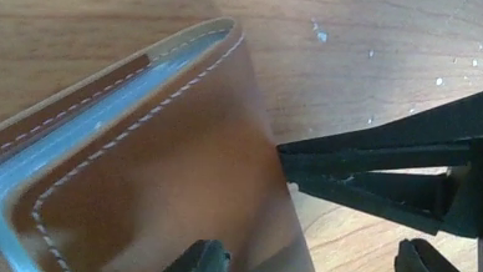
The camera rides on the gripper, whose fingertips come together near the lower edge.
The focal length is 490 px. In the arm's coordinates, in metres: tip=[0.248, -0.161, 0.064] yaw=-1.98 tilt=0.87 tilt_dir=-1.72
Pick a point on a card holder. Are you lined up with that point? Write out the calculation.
Card holder: pixel (50, 217)
Spot straight below the gripper: (197, 212)
Gap right in the picture: about -0.036 m
Gap up in the picture: about 0.014 m
Picture right, in the arm's axes = (cos(yaw), sin(yaw)) = (cos(-1.98), sin(-1.98)) = (-0.398, -0.917)
Picture up, in the arm's axes = (-sin(yaw), cos(yaw)) = (0.917, -0.398)
Move = gap right * picture right + gap up * picture up = -0.036 * (-0.398, -0.917) + 0.014 * (0.917, -0.398) = (0.027, 0.027) m
Goal = tip + move = (0.248, -0.161) + (0.027, 0.027) = (0.275, -0.134) m
Length of the move = sqrt(0.027^2 + 0.027^2) = 0.038 m
Lined up (within 0.02 m)? 0.038 >= 0.02, so no
